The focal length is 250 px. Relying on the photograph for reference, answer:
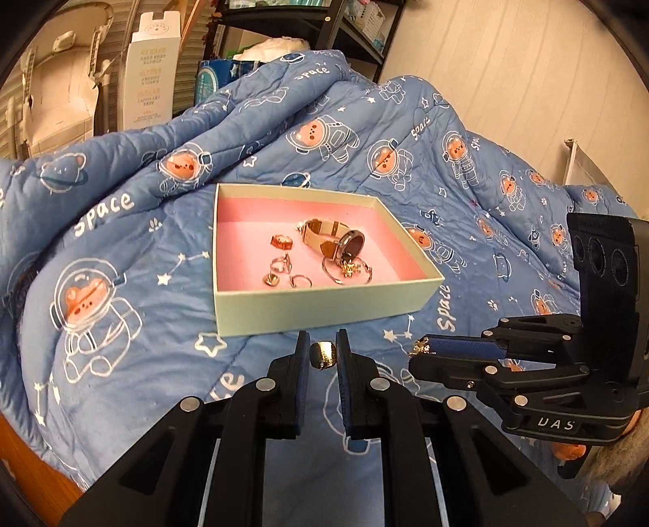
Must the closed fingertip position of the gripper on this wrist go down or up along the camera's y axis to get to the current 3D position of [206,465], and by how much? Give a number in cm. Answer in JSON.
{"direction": "down", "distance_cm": 2.5}

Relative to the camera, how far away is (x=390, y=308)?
8.56 inches

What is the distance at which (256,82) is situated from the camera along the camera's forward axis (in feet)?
1.142

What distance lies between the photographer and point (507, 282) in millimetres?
344

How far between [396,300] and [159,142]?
323mm

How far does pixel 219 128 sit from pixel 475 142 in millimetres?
587

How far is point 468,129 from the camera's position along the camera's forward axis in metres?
1.034

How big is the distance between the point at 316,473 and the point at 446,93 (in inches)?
60.54

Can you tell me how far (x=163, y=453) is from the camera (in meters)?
0.045

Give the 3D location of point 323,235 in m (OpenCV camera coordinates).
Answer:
(-0.001, -0.044, 0.290)

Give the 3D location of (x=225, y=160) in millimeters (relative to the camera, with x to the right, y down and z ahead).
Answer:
(-132, -151, 292)

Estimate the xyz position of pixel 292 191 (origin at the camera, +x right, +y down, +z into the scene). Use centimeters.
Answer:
(-3.5, -9.0, 26.6)

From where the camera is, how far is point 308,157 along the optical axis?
35.2cm

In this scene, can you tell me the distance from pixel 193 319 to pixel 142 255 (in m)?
0.087

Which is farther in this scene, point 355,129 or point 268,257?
point 355,129

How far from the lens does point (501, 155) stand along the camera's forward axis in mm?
484

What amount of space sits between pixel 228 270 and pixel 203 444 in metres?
0.173

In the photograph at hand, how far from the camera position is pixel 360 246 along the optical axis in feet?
0.865

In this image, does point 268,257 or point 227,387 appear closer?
point 227,387

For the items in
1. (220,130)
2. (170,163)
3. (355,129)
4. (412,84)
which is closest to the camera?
(170,163)

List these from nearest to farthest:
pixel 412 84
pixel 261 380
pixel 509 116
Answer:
pixel 261 380, pixel 412 84, pixel 509 116

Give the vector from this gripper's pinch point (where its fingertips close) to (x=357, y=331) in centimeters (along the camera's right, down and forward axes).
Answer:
(2.9, 1.5, 7.5)

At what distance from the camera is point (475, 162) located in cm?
46.0

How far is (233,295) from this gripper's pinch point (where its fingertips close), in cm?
5.8

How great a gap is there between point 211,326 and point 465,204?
1.823 feet

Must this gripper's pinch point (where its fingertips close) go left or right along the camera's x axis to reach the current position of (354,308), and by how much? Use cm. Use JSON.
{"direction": "right", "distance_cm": 2.4}

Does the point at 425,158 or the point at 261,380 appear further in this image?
the point at 425,158
